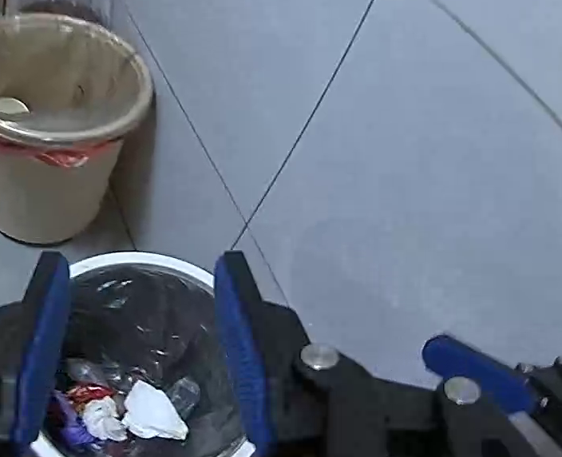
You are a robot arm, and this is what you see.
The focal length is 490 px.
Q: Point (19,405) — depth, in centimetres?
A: 6.9 centimetres
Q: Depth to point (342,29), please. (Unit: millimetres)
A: 356 millimetres
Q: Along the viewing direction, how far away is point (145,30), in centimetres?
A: 63.0 centimetres
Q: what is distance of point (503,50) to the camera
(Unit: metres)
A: 0.259 metres
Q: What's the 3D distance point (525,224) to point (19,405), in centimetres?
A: 28.0 centimetres
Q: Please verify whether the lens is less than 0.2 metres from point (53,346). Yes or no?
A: Yes
